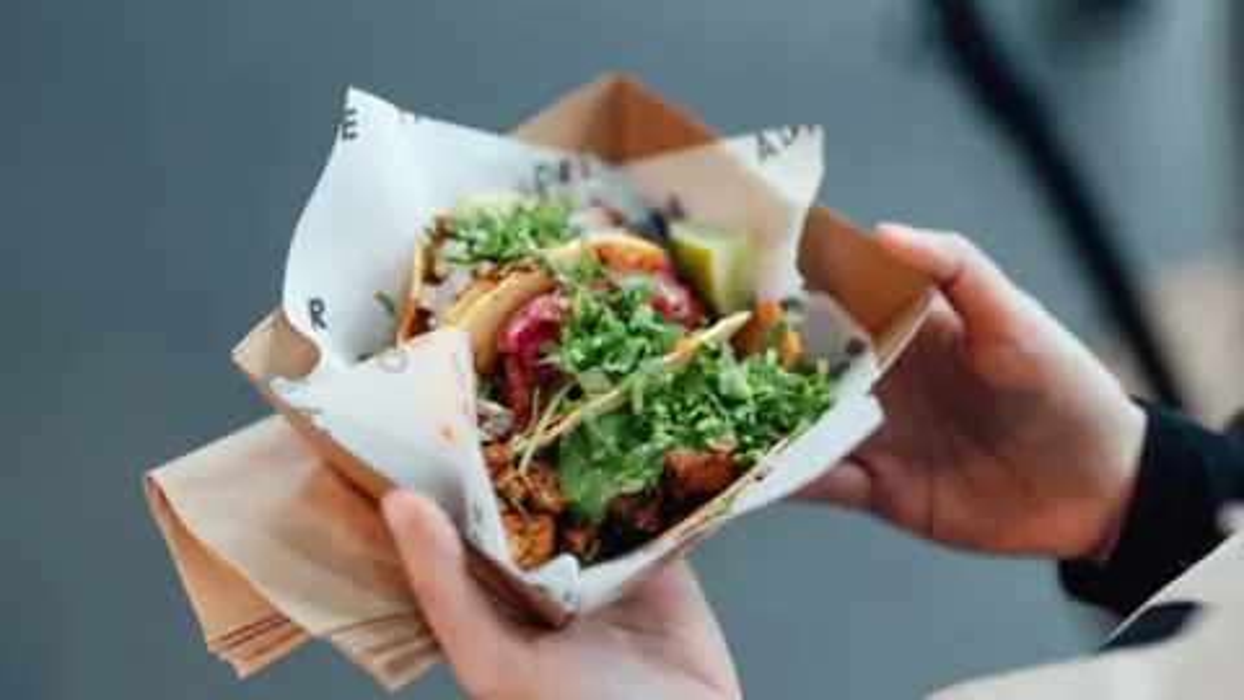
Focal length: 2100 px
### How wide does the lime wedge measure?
2.1 cm

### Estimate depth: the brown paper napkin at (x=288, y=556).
57.7 cm

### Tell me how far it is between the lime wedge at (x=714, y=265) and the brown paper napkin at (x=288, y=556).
16.2 cm

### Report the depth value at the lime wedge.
64.8 cm

